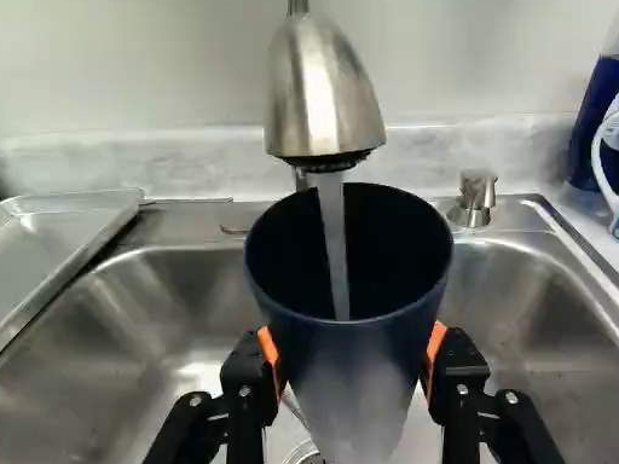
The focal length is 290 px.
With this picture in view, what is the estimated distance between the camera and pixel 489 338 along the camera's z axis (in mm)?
344

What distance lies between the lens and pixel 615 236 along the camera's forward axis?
0.275 m

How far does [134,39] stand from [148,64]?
27 mm

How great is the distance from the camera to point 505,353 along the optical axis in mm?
328

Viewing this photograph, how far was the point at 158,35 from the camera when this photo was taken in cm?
39.6

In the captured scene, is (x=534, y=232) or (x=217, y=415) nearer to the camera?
(x=217, y=415)

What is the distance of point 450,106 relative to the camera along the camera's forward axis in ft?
1.267

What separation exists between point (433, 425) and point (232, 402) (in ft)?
1.127

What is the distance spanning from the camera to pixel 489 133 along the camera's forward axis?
37.1cm

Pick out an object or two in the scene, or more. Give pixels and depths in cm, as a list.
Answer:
- faucet [322, 92]: 12.0 cm
- cup [359, 367]: 9.2 cm
- tray [51, 254]: 39.4 cm
- sink [559, 325]: 25.0 cm

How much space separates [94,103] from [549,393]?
67.0cm

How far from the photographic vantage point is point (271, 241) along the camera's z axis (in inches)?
5.13

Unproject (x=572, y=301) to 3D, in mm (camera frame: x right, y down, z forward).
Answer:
(254, 66, 238)

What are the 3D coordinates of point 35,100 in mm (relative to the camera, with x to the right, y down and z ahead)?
(-373, -177, 463)

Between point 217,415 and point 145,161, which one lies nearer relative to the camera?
point 217,415

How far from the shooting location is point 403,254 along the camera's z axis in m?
0.148

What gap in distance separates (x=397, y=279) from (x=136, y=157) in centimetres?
44.3

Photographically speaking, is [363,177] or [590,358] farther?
[363,177]
